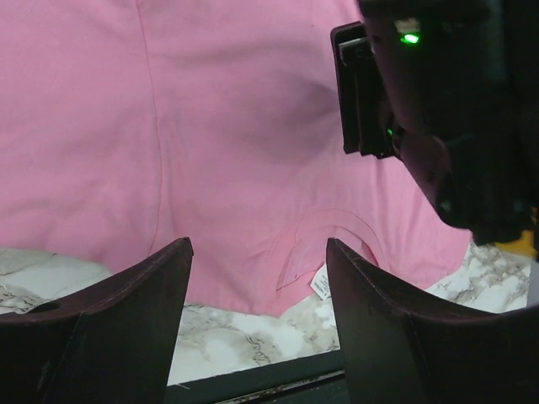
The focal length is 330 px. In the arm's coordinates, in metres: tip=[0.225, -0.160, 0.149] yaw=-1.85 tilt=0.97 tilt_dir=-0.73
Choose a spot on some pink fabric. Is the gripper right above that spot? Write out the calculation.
Pink fabric: at (162, 121)
Going straight down, the gripper lands at: (174, 224)
Offset right in the image ≈ -0.009 m
Offset up in the image ≈ 0.080 m
Image right, in the arm's axes = (cos(yaw), sin(yaw)) = (cos(-1.85), sin(-1.85)) = (-0.276, -0.961)
Image up, in the arm's axes = (-sin(yaw), cos(yaw)) = (0.961, -0.276)
Move = offset right · image right + offset up · image up = -0.009 · (-0.276, -0.961) + 0.080 · (0.961, -0.276) = (0.079, -0.013) m
New position = tip + move = (0.225, -0.160) + (0.079, -0.013) = (0.304, -0.173) m
Distance to move = √(0.079² + (-0.013)²) = 0.080 m
Lined up (within 0.02 m)? 0.080 ≥ 0.02, so no
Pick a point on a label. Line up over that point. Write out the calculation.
Label: at (318, 284)
Going straight down, the gripper lands at: (174, 224)
Offset right in the image ≈ 0.148 m
Offset up in the image ≈ -0.070 m
Image right, in the arm's axes = (cos(yaw), sin(yaw)) = (cos(-1.85), sin(-1.85)) = (-0.276, -0.961)
Image up, in the arm's axes = (-sin(yaw), cos(yaw)) = (0.961, -0.276)
Move = offset right · image right + offset up · image up = 0.148 · (-0.276, -0.961) + (-0.070) · (0.961, -0.276) = (-0.108, -0.123) m
New position = tip + move = (0.225, -0.160) + (-0.108, -0.123) = (0.117, -0.283) m
Distance to move = √((-0.108)² + (-0.123)²) = 0.164 m
Lined up before the move (within 0.02 m)? 0.164 ≥ 0.02, so no
